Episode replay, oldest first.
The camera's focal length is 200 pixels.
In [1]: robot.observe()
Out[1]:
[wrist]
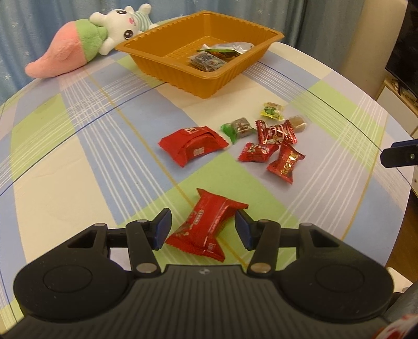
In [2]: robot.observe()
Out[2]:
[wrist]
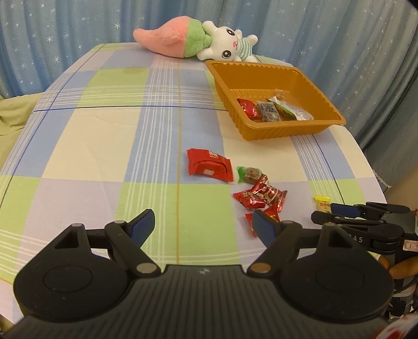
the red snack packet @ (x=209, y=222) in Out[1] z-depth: 15 cm
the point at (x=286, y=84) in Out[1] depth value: 31 cm
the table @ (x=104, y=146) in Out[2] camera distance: 29 cm
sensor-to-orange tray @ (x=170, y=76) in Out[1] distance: 28 cm
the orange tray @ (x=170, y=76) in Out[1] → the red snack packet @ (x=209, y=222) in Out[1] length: 23 cm
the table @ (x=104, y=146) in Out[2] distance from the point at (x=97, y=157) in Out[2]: 2 cm
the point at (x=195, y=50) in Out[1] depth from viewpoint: 37 cm
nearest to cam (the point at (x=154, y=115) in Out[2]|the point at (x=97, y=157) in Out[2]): the point at (x=97, y=157) in Out[2]
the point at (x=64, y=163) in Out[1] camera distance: 22 cm
